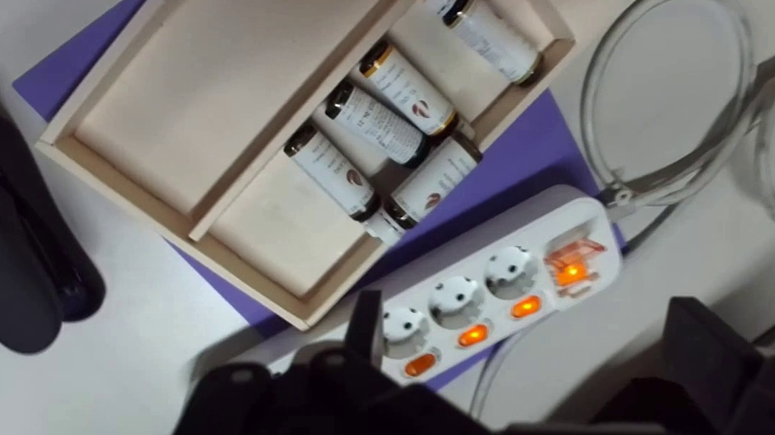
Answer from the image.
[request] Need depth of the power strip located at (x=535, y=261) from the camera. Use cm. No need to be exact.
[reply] 35 centimetres or so.
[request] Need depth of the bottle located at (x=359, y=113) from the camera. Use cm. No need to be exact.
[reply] 30 centimetres or so.
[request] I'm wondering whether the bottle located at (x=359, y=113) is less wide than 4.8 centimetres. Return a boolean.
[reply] true
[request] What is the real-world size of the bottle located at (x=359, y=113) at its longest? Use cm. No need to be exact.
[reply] Roughly 7 centimetres at its longest.
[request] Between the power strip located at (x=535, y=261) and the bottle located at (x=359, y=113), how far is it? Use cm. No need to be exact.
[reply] 15 centimetres
